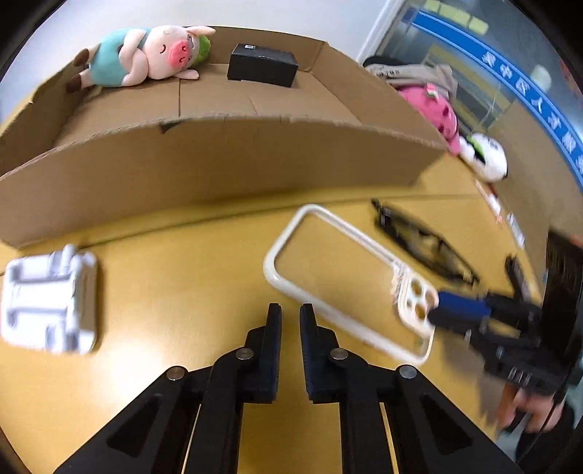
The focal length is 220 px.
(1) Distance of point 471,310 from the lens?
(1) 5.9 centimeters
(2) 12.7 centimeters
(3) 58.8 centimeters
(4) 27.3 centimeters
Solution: 2
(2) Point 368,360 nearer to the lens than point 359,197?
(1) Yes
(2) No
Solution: 1
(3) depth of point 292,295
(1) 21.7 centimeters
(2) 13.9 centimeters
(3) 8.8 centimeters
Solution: 2
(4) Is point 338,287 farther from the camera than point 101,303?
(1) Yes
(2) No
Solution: 1
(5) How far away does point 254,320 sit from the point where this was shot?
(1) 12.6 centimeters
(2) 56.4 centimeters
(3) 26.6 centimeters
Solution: 1
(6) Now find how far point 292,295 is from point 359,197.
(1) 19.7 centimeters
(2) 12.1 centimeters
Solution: 2
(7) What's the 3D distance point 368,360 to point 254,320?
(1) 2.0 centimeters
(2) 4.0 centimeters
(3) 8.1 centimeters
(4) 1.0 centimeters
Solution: 3
